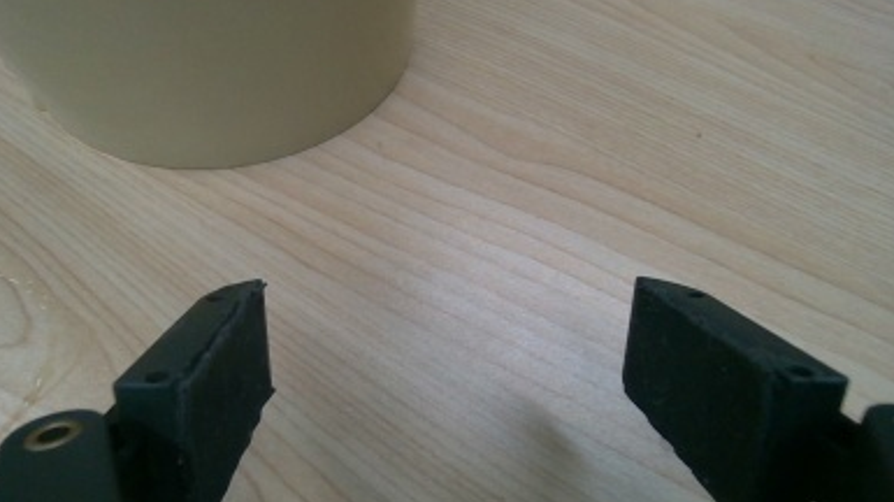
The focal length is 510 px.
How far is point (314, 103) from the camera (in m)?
0.143
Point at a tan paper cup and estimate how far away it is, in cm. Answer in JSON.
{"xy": [189, 80], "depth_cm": 12.2}
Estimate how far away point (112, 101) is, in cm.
12.7
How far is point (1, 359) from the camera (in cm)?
12.1
